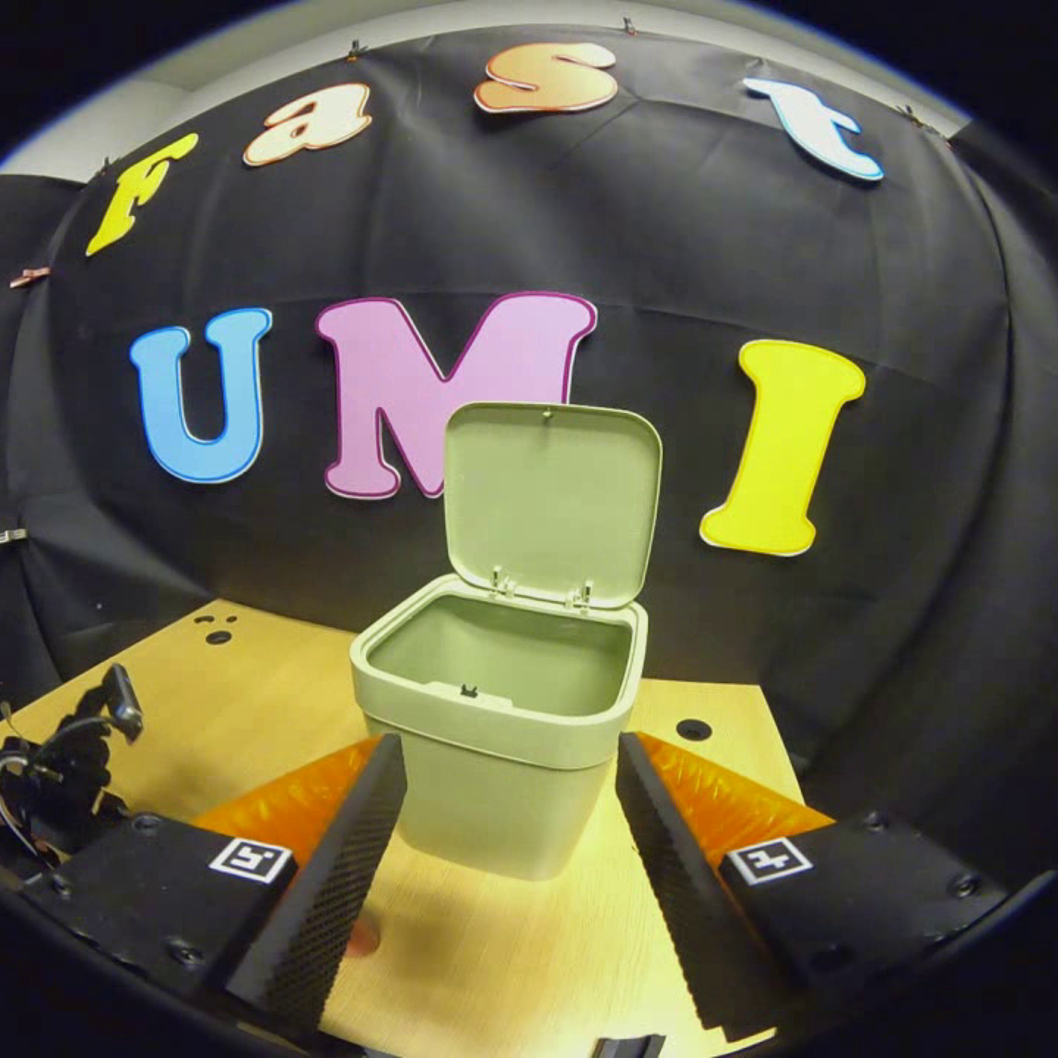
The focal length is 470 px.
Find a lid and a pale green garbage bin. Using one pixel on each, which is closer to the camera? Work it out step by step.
Lid: at (553, 465), depth ≈ 39.0 cm
Pale green garbage bin: at (501, 659), depth ≈ 49.8 cm
Depths: 39.0 < 49.8
Closer: lid
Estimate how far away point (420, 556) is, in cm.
65.2
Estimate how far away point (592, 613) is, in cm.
42.2
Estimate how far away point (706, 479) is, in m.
0.519
